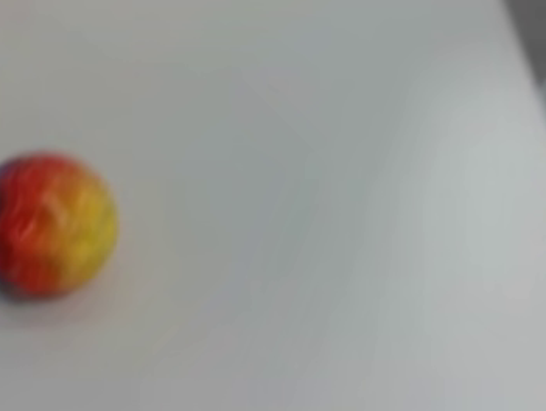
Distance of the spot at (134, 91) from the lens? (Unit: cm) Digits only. 56.6
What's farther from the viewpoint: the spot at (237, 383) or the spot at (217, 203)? spot at (217, 203)
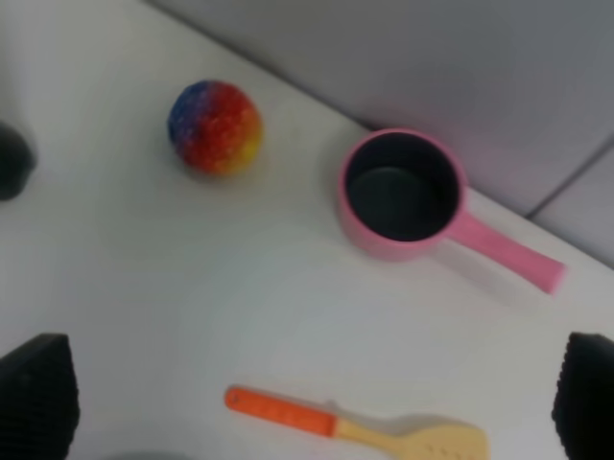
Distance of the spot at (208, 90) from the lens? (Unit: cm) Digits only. 40.8
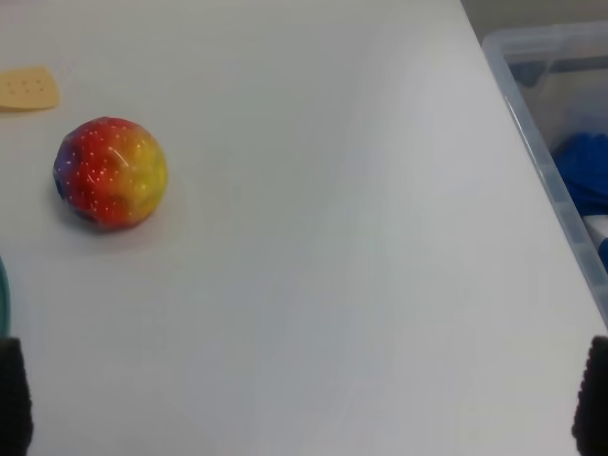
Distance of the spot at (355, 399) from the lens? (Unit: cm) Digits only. 37.9
